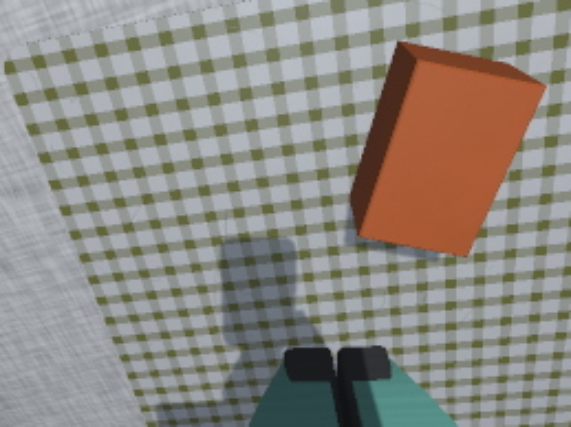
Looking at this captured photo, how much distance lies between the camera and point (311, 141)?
23.2 centimetres

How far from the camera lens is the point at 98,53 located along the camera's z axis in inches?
8.38

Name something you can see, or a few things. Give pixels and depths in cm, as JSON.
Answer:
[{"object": "block", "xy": [439, 148], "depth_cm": 19.4}]

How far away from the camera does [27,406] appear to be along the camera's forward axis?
0.316 m

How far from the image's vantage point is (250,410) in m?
0.313
